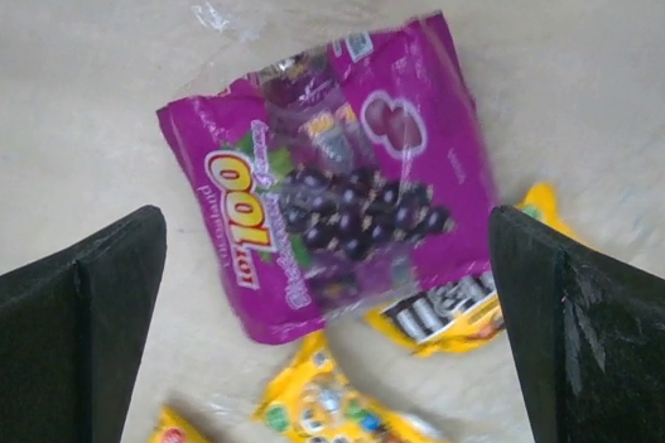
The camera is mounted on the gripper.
Horizontal move in the image needed to bring the large orange-yellow candy bag at pixel (446, 319) to the purple bag at pixel (331, 153): left.
In this shot, the vertical image direction of the large orange-yellow candy bag at pixel (446, 319) with respect to the purple bag at pixel (331, 153) is down.
